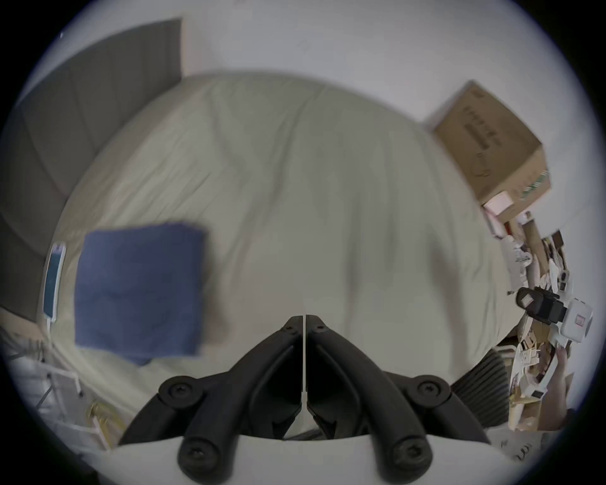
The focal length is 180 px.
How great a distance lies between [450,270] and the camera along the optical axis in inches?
12.86

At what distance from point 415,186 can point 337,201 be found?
0.936 feet

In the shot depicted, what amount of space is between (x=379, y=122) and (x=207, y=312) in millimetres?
795

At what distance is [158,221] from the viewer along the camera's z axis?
220 mm

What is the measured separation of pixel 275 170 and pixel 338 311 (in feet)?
0.851

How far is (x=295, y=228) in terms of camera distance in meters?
0.271

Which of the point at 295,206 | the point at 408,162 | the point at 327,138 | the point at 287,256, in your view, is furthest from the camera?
the point at 408,162

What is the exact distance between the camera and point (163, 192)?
0.792 feet

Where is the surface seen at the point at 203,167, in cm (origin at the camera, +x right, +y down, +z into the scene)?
(-18.4, -14.0, 28.0)

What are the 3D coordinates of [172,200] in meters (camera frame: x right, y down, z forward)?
(-0.215, -0.070, 0.240)

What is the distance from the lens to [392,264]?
11.32 inches

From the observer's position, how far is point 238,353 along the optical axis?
0.591 ft

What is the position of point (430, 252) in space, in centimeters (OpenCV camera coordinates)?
(27.5, 2.0, 32.8)

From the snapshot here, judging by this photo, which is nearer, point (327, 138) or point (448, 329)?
point (448, 329)

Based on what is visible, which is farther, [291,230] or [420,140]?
[420,140]

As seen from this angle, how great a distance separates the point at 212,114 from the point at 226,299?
1.524 feet

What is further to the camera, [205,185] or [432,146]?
[432,146]

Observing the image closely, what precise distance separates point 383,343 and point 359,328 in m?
0.050

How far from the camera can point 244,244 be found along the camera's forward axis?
0.242 metres

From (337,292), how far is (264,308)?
0.102 meters

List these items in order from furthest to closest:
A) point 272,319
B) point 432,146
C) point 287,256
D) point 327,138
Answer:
1. point 432,146
2. point 327,138
3. point 287,256
4. point 272,319

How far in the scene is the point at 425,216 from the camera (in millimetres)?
375

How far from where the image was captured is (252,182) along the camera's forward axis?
0.945 ft
